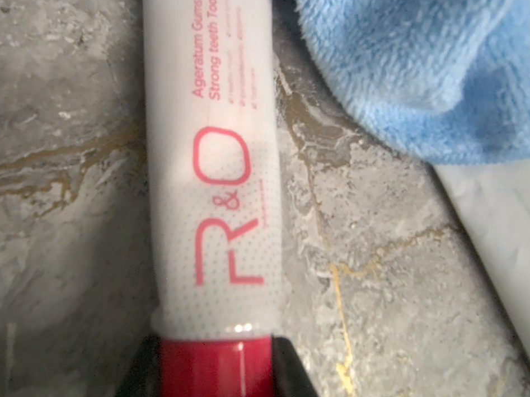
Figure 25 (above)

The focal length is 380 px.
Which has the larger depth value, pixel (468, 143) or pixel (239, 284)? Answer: Pixel (468, 143).
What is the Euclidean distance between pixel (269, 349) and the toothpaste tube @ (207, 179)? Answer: 0.038 metres.
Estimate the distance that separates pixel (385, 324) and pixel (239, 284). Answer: 0.063 metres.
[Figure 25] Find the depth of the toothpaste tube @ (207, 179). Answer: 0.090 metres.
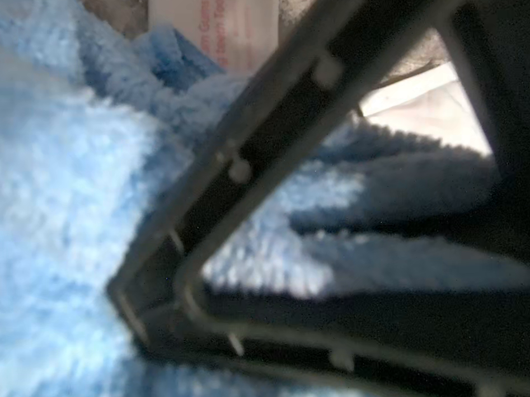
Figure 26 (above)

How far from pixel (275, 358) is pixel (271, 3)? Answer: 0.112 metres.
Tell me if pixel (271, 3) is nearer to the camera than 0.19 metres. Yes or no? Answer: Yes.
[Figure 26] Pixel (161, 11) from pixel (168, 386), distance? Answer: 0.098 metres.
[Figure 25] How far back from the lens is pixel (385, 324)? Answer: 0.128 metres.
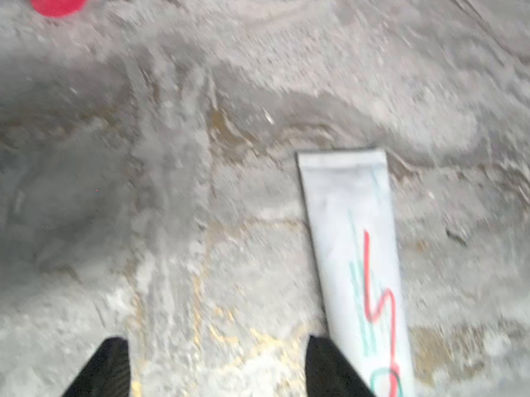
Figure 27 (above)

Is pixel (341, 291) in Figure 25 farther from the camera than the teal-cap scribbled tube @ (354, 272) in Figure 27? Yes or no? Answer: No.
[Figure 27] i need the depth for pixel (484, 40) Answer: 0.242 metres.
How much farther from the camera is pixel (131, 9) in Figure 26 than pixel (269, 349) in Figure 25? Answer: 0.022 metres.
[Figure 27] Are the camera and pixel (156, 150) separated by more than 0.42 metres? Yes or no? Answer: No.
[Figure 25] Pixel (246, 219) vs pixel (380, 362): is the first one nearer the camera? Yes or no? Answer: Yes.
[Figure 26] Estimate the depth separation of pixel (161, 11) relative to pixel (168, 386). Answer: 0.048 metres.
